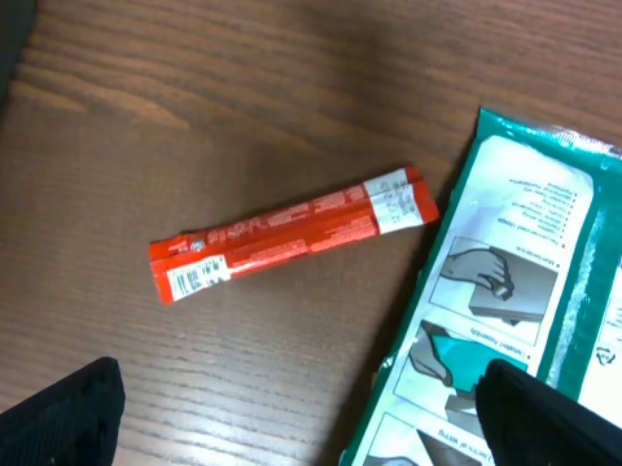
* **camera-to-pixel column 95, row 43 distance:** 24 cm
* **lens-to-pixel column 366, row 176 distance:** 24 cm
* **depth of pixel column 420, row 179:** 24 cm
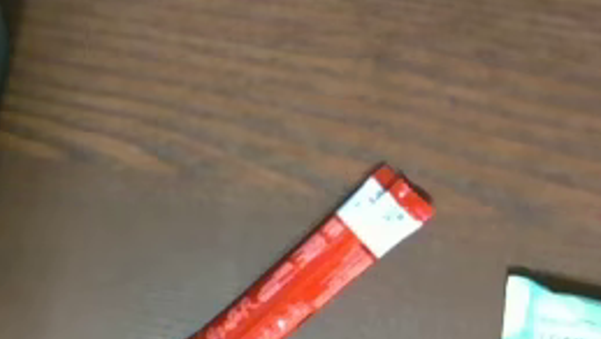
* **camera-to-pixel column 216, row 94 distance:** 39 cm
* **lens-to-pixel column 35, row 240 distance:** 39 cm
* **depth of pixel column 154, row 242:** 39 cm
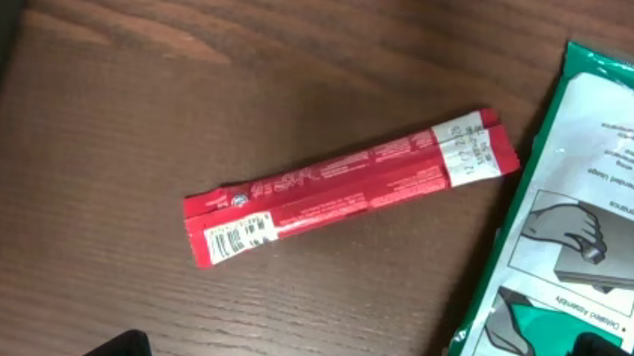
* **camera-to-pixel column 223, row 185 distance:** 24 cm
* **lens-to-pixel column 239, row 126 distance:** 24 cm
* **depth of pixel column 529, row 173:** 22 cm
